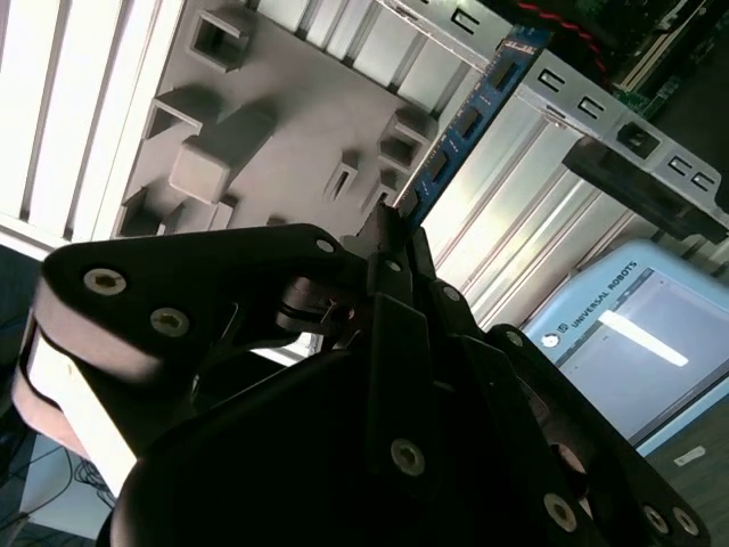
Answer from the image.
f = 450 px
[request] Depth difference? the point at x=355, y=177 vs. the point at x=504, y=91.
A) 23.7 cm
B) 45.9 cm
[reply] A
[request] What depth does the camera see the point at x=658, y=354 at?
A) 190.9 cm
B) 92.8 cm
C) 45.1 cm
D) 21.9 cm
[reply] C
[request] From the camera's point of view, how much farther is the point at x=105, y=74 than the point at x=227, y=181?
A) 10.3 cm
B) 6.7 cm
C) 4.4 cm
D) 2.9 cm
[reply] A
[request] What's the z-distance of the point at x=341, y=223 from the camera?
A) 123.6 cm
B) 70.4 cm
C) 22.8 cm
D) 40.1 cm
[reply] D
